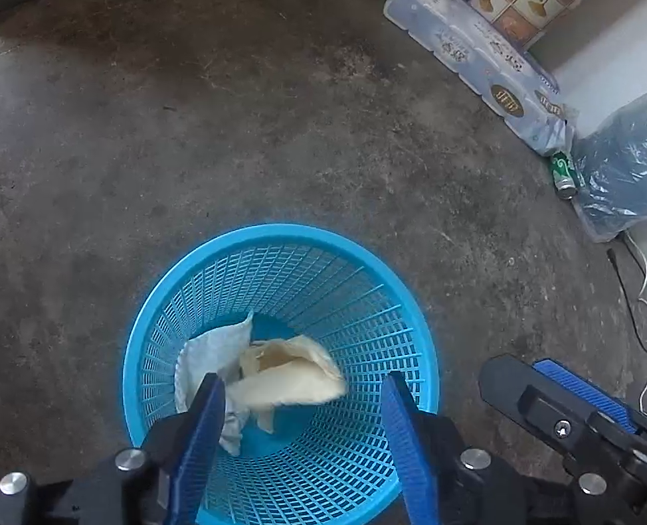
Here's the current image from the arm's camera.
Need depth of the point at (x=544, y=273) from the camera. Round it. 76 cm
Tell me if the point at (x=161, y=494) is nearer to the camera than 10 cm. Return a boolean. true
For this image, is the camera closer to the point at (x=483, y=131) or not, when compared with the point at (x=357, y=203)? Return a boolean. false
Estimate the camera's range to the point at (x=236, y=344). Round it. 45 cm
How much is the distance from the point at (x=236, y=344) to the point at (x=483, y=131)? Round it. 69 cm
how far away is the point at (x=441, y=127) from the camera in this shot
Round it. 76 cm
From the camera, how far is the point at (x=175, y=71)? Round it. 58 cm
